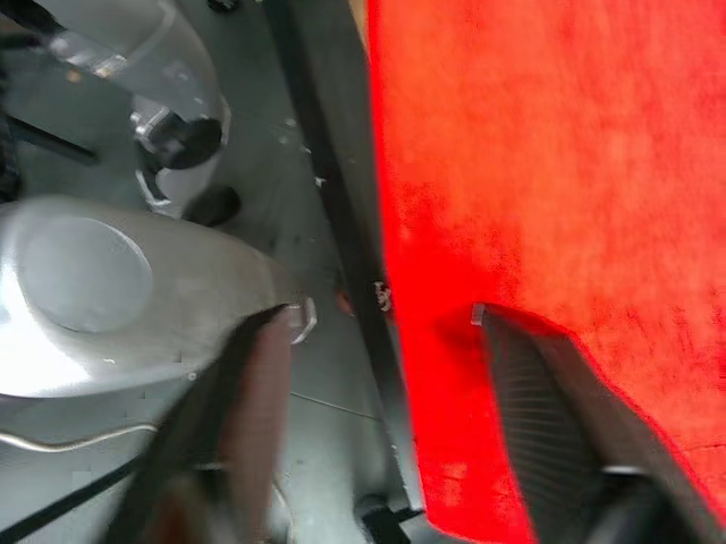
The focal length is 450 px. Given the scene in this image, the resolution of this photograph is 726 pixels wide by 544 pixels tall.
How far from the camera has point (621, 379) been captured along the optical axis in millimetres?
111

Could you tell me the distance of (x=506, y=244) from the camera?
0.11 metres

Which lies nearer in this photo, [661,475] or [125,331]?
[661,475]

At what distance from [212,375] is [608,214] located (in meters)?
0.10

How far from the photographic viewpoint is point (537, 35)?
126 mm

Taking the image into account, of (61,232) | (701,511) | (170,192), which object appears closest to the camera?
(701,511)

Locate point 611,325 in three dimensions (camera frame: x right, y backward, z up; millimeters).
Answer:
(62, -110, -14)

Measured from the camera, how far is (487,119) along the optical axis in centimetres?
11.7

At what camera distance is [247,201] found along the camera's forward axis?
87.3cm

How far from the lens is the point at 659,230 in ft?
0.37

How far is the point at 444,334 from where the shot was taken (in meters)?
0.11

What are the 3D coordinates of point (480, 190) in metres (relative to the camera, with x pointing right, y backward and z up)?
(0.030, -0.114, 0.020)

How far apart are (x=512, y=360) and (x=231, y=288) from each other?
233mm

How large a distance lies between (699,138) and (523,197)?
5.4 centimetres

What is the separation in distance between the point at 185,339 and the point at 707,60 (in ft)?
0.82

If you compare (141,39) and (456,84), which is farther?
(141,39)

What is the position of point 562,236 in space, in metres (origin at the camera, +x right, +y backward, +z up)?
(0.050, -0.112, 0.008)

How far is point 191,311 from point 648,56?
0.23 m

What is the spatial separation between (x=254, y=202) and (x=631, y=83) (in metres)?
0.81

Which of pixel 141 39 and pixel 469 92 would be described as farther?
pixel 141 39

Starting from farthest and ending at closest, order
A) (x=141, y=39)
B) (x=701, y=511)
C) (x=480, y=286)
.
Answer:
(x=141, y=39) → (x=480, y=286) → (x=701, y=511)

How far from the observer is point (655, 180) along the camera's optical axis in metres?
0.12

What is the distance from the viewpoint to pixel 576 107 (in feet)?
0.40
